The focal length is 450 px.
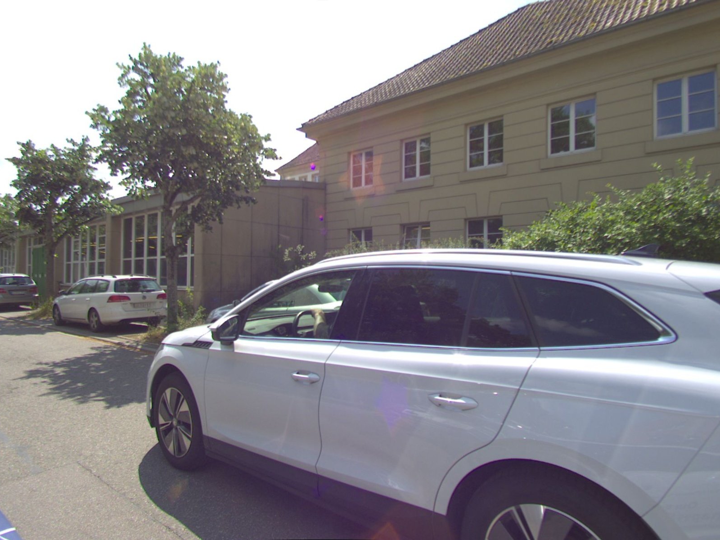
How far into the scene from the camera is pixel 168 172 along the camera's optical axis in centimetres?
1036

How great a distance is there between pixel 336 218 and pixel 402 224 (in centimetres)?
322

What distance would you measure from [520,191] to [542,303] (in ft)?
43.6

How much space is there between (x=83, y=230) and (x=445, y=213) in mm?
15184

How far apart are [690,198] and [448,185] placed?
8962mm

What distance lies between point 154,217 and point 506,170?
638 inches

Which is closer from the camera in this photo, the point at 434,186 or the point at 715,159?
the point at 715,159

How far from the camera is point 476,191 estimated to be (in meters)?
15.1

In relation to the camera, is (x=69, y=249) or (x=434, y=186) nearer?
(x=434, y=186)

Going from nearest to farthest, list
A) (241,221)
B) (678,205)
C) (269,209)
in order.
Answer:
(678,205), (241,221), (269,209)

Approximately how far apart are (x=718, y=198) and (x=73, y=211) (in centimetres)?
1841

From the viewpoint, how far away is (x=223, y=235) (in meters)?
15.3

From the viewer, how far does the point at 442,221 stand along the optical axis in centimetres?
1591

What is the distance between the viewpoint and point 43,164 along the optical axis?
48.1 feet

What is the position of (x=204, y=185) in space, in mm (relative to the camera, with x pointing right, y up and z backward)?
(-3422, 1811, -9594)

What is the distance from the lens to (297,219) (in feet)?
59.4

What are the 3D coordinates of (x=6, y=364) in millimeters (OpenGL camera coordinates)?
(-6052, -1580, -7256)

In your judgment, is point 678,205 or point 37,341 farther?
point 37,341

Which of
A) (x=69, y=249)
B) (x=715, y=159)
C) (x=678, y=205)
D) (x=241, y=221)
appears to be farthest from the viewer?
(x=69, y=249)

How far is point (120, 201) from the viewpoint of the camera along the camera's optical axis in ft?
60.8

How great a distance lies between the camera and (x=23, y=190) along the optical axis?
50.5ft

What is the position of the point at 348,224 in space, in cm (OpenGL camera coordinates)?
(-48, 181, -1852)

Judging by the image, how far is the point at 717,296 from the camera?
171 cm
